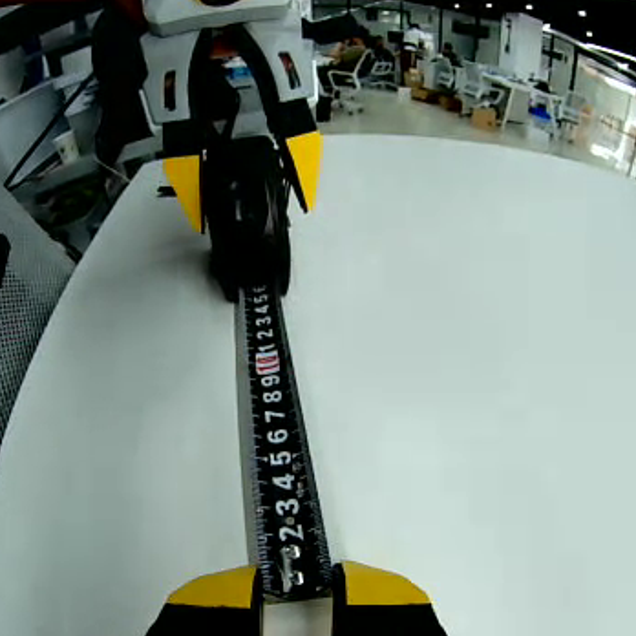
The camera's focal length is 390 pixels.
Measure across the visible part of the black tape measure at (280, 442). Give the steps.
Actual size ≈ 2.4 cm
Edges: (247, 449), (306, 438)
Size in the image = √((306 - 247)² + (449 - 438)²) = 60 px
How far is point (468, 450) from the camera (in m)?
0.156
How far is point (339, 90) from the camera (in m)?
3.408
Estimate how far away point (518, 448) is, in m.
0.154
